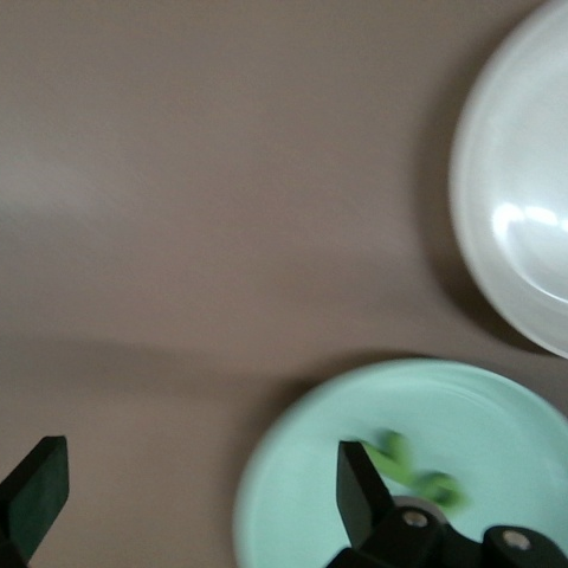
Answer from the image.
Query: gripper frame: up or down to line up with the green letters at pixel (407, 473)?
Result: down
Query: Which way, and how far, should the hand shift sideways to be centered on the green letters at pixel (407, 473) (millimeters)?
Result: 111 millimeters right
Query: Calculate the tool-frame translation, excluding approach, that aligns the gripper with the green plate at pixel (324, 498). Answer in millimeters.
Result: 65 millimeters right, 70 millimeters down
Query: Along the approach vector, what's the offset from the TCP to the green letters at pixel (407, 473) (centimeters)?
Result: ~9.3 centimeters
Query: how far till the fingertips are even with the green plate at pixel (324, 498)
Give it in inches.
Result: ~3.9 inches
